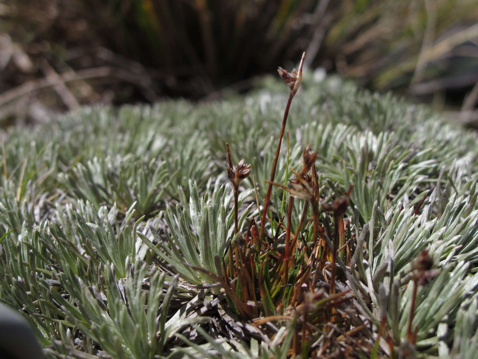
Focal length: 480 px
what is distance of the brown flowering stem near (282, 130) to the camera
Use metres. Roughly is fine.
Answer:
0.12 metres
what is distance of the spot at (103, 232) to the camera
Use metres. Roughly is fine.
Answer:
0.13 metres
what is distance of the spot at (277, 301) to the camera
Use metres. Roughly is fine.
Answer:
0.12 metres
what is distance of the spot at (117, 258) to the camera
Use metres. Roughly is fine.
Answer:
0.13 metres
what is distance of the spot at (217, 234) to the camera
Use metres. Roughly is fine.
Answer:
0.13 metres
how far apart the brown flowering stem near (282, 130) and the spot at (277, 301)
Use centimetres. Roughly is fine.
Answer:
4 centimetres
